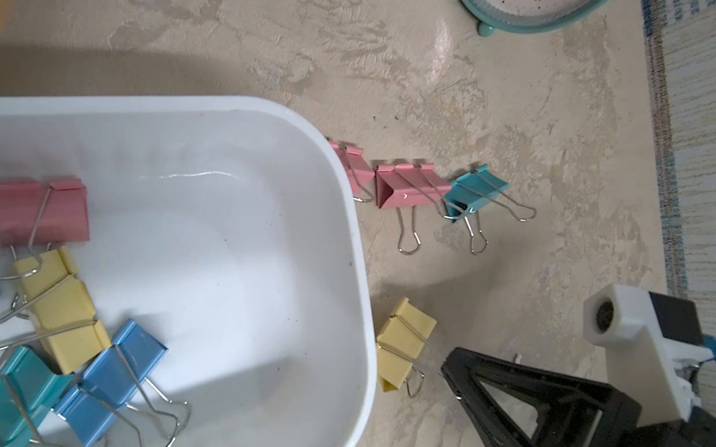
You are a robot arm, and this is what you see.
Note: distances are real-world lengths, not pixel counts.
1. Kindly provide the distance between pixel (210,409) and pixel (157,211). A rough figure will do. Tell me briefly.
About 10 centimetres apart.
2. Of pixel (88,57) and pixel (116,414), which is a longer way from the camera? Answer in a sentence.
That's pixel (88,57).
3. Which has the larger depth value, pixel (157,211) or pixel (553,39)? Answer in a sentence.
The farther one is pixel (553,39).
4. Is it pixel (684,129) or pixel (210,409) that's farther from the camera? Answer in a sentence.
The more distant is pixel (684,129).
